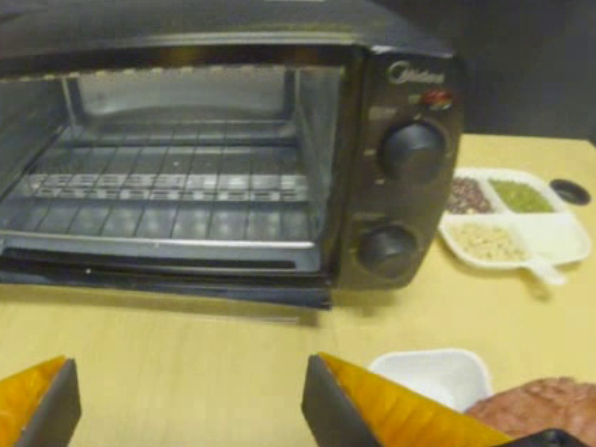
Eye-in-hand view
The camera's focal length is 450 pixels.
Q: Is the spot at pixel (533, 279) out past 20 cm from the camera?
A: Yep.
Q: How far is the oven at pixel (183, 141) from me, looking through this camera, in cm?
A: That's 41.4 cm.
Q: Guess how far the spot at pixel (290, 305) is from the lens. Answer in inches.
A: Estimated at 11.3 in.
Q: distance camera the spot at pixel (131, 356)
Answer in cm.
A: I'd estimate 26.2 cm.
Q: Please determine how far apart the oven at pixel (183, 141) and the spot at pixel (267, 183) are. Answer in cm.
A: The distance is about 11.1 cm.
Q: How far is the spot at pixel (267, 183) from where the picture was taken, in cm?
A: Estimated at 36.3 cm.
